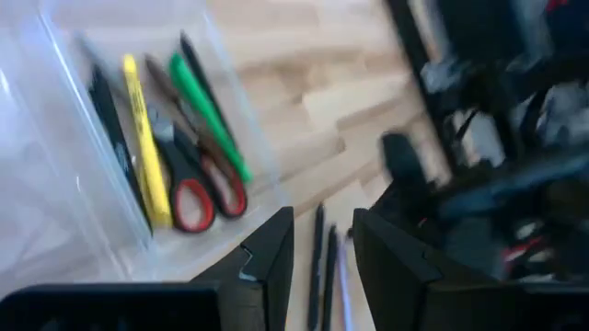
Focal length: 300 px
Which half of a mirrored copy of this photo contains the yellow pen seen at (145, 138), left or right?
Right
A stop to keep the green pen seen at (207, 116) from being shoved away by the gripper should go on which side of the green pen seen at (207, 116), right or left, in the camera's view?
Left
